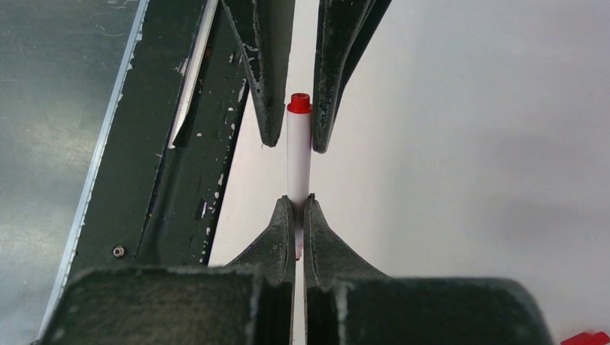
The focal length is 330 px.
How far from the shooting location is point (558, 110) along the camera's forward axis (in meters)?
0.304

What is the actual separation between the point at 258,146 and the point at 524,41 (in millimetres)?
280

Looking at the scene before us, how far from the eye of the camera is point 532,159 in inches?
11.71

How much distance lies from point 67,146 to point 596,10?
1.754ft

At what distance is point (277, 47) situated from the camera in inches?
4.24

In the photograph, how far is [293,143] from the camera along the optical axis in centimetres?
12.3

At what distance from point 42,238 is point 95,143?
3.92 inches

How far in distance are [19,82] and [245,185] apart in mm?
255

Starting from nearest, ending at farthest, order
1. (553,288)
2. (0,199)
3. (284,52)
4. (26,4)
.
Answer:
1. (284,52)
2. (553,288)
3. (0,199)
4. (26,4)

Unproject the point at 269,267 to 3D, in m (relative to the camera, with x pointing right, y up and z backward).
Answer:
(-0.008, -0.023, -0.077)

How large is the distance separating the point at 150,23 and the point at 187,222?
206mm

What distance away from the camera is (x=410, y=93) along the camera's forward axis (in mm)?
311

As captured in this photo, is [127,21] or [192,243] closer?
[192,243]

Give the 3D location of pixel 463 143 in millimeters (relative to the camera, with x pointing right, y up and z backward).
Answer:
(148, 27, -302)

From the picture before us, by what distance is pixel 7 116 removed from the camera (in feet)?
1.037

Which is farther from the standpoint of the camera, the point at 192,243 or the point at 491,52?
the point at 491,52

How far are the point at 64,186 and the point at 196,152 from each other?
0.426 ft

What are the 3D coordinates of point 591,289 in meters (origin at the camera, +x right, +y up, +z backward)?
(0.247, -0.101, -0.279)

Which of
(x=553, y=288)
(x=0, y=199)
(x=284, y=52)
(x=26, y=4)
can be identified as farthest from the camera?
(x=26, y=4)

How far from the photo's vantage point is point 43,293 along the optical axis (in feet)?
0.949

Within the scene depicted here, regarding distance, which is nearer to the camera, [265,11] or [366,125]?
[265,11]

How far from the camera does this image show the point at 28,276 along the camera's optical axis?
292 millimetres

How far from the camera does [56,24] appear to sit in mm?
330
